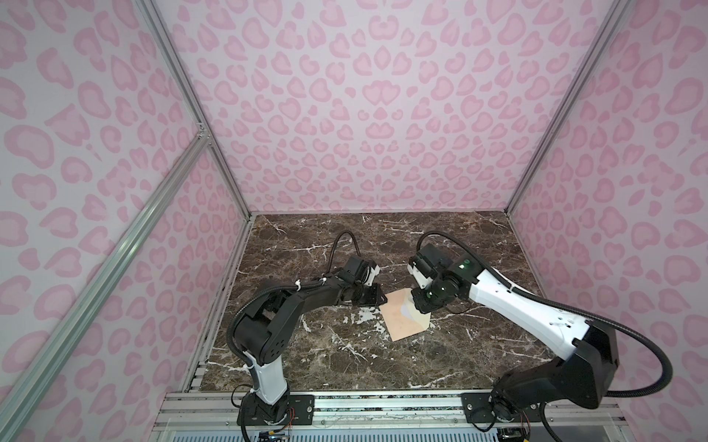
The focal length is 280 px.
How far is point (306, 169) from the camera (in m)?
1.107
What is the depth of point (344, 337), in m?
0.877
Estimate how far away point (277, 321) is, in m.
0.489
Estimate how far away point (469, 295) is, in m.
0.548
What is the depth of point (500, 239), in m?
1.130
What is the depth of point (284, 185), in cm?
116.4
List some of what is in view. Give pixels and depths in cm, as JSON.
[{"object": "aluminium frame diagonal bar", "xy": [191, 154], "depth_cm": 85.4}]
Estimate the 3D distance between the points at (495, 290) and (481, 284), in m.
0.025
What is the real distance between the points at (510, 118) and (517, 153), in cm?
16.5
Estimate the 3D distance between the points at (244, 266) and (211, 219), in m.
0.210
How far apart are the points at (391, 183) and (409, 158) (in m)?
0.134
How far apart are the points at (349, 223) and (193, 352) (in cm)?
72.2
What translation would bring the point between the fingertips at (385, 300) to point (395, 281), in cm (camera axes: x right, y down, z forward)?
4.4, -4.8, 9.4
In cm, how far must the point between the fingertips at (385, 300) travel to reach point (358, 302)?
13.7
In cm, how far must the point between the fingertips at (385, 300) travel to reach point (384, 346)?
14.2
